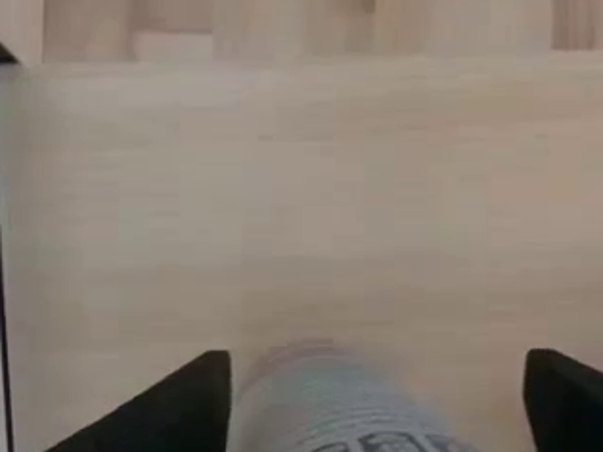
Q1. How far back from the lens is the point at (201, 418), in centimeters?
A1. The distance from the camera to the point at (201, 418) is 8.5 cm.

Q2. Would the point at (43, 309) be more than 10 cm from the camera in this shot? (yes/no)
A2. yes

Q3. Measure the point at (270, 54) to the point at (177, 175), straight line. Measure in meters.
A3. The distance of the point at (270, 54) from the point at (177, 175) is about 0.175 m.

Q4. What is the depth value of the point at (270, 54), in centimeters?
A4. Looking through the camera, the point at (270, 54) is about 36.3 cm away.

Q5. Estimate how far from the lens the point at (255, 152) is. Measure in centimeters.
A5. The point at (255, 152) lies at roughly 21.3 cm from the camera.

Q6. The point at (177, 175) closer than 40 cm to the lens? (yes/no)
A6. yes

